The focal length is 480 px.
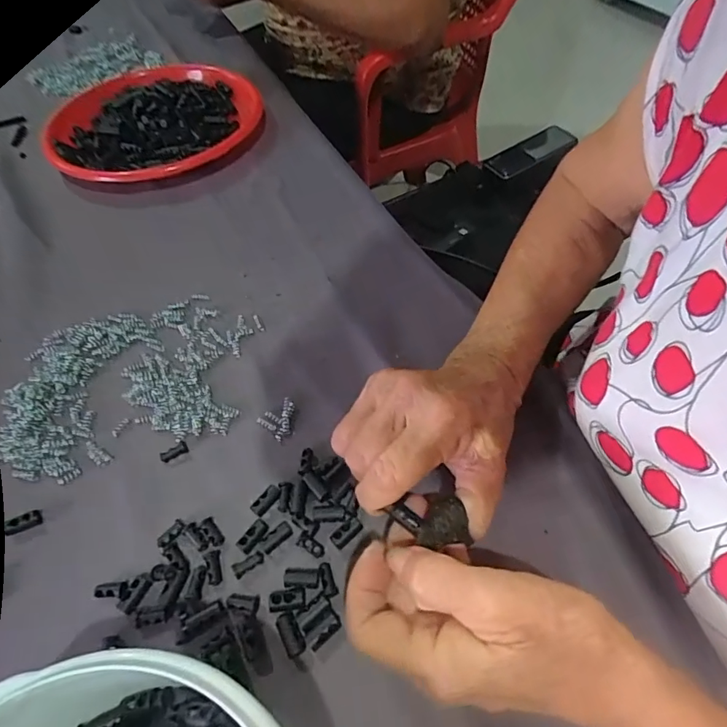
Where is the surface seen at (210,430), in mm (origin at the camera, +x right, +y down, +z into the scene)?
(-100, 44, 315)

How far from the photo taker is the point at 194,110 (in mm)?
509

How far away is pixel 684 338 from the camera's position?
20.7cm

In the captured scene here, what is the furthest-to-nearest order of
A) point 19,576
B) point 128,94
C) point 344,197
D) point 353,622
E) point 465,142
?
point 465,142 > point 128,94 > point 344,197 > point 19,576 > point 353,622

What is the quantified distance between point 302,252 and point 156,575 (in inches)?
10.41

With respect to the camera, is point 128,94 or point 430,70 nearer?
point 128,94

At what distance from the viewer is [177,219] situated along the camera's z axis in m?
0.45

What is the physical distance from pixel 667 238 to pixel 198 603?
12.05 inches

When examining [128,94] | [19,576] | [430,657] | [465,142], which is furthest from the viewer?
[465,142]

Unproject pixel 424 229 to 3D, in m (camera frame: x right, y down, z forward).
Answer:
(0.079, -0.173, 0.619)

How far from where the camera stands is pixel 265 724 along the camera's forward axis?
16.5 cm

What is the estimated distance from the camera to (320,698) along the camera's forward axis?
0.23 meters

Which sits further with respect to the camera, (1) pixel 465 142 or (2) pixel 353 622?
(1) pixel 465 142

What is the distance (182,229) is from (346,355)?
209 mm

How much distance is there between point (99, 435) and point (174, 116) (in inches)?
13.99

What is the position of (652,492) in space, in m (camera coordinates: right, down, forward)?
(0.140, 0.063, 0.232)

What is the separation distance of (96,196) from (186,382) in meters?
0.25

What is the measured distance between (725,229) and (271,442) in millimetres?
258

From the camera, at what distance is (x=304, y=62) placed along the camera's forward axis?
722 mm

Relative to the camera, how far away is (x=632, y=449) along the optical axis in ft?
0.78

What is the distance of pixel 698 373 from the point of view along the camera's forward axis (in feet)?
0.65

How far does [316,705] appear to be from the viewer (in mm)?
229

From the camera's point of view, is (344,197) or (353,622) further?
(344,197)
